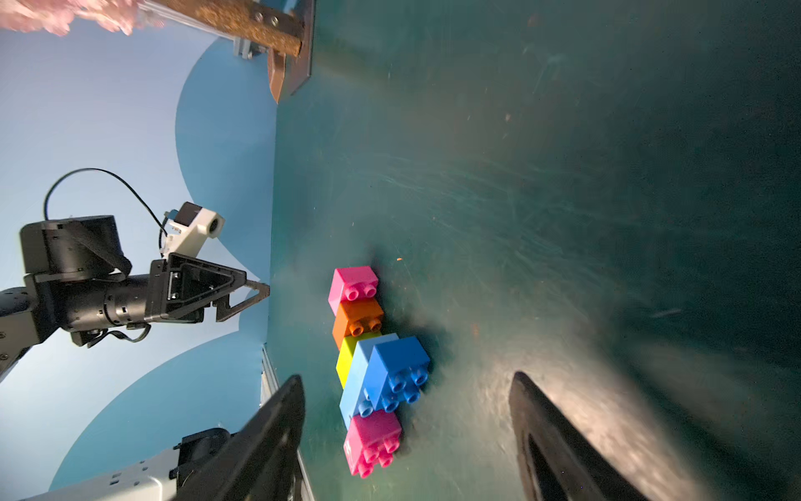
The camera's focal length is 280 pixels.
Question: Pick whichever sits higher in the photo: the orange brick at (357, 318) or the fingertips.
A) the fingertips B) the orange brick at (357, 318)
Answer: B)

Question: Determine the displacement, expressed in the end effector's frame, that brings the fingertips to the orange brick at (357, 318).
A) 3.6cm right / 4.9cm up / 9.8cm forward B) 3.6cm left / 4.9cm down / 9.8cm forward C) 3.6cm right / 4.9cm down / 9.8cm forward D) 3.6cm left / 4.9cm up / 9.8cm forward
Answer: B)

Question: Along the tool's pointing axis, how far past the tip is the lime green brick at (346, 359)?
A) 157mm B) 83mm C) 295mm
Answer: B)

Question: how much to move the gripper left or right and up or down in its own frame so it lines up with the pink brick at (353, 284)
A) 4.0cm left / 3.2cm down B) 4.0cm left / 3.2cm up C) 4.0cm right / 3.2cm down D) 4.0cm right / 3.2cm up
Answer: A)

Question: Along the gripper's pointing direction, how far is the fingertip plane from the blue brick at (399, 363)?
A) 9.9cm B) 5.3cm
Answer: B)

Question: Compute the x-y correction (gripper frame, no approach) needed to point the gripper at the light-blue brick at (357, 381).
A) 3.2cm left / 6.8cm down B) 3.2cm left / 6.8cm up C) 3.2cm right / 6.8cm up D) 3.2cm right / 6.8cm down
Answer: A)

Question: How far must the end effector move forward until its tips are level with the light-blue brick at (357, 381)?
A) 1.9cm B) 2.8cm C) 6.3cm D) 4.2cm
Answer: C)

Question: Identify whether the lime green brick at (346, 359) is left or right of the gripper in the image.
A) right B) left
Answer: B)

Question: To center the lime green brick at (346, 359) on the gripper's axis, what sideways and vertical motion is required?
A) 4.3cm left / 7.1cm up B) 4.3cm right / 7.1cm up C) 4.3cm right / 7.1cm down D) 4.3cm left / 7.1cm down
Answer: D)

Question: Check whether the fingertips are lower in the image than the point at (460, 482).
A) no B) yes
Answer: A)

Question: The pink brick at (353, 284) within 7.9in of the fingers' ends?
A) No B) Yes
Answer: B)

